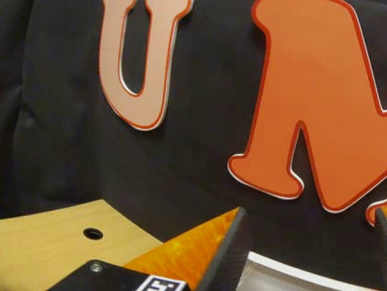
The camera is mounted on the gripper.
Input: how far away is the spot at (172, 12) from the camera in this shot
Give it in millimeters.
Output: 381 millimetres
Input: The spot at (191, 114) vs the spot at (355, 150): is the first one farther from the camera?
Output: Yep
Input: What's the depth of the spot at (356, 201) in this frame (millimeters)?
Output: 286 millimetres
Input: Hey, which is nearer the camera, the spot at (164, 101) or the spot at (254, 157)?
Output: The spot at (254, 157)
